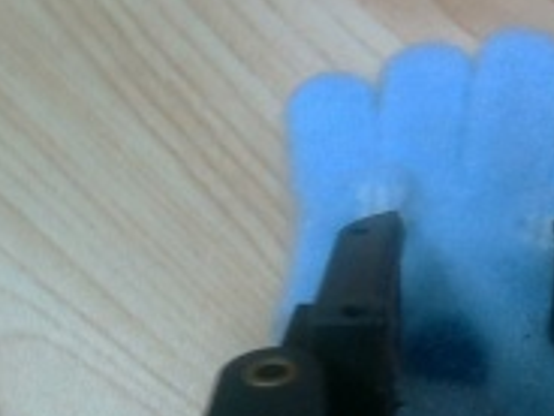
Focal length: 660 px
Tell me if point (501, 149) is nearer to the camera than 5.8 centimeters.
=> Nope.
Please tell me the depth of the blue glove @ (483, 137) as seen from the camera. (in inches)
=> Close to 4.2 inches.
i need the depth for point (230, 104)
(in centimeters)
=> It's roughly 14.7 centimeters from the lens.
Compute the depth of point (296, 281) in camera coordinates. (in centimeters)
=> The camera is 11.9 centimeters from point (296, 281).
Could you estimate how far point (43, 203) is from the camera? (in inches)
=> Roughly 5.7 inches from the viewpoint.
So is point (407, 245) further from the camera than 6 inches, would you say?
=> Nope.
